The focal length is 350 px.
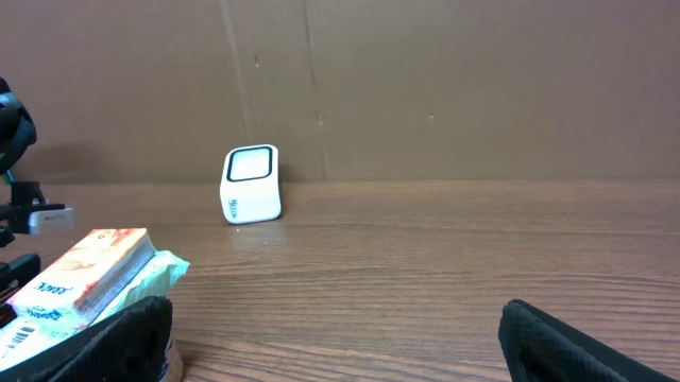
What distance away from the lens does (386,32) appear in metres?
0.53

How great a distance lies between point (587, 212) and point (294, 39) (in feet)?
1.67

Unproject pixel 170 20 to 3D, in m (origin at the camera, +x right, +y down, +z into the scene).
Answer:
(-0.292, -0.297, 0.600)

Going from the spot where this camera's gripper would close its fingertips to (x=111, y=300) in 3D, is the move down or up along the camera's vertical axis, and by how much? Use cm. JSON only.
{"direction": "down", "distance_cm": 4.0}

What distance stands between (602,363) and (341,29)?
0.56 m

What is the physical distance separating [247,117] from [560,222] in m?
0.54

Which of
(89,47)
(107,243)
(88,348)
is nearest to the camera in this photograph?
(88,348)

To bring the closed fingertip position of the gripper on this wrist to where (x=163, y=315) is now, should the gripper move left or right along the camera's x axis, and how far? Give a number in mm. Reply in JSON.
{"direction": "left", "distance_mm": 47}

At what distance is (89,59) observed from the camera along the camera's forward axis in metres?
0.67

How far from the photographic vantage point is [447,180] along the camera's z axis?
0.61 m

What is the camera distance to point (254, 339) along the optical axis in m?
0.33

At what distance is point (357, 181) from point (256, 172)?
0.20m

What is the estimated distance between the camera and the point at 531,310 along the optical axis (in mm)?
82

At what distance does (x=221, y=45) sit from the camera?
0.60 metres

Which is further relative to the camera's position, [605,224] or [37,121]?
[37,121]

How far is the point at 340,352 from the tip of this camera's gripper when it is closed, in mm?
236

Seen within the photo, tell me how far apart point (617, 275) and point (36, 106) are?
1066mm

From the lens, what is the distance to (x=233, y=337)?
332mm

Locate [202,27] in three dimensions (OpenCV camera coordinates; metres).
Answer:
(-0.232, -0.281, 0.591)

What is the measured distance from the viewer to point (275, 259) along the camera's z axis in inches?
17.54

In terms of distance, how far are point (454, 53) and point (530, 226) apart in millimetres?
278

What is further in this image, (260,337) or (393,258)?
(393,258)

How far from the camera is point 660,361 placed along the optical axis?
0.877ft

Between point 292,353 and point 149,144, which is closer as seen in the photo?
point 292,353

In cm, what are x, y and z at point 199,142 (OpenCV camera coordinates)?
(-27.8, -9.5, 69.5)

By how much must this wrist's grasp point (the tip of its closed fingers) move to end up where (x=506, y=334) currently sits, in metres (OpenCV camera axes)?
(0.046, 0.004, -0.003)

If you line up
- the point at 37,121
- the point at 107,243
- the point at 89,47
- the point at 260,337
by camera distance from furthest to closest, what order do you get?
the point at 37,121
the point at 89,47
the point at 260,337
the point at 107,243
